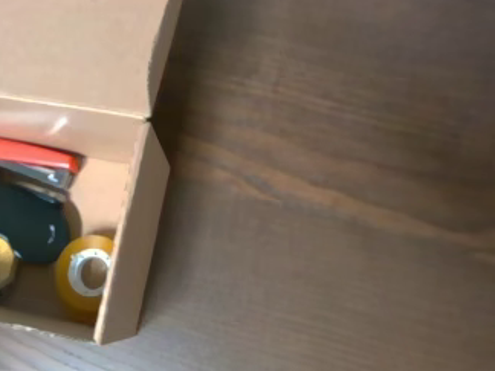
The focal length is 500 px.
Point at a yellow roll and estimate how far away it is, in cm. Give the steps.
Location: (92, 248)
Edges: (70, 310), (91, 235)
Span in pixels = √((91 − 70)² + (310 − 235)²) = 78 px
Real span ≈ 5.7 cm
Distance = focal length × real span / span in pixels = 500 × 5.7 / 78 = 36.5 cm
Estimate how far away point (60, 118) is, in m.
0.320
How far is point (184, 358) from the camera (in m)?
0.369
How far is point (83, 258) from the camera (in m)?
0.367
